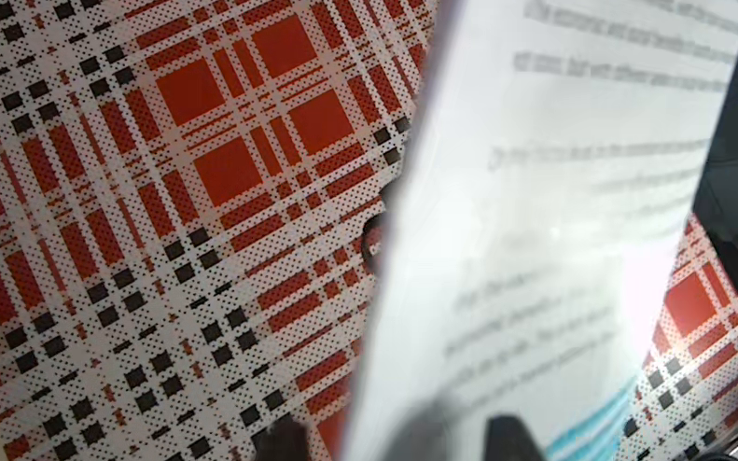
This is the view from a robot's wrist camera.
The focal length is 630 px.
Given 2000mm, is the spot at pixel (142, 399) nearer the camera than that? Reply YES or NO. YES
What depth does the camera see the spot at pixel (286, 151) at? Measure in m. Around 0.874m
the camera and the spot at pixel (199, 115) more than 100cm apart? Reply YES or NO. NO
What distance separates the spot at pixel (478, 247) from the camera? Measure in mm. Around 88mm
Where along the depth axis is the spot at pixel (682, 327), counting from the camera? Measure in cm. Around 96.0cm
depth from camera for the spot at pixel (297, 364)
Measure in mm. Around 882mm
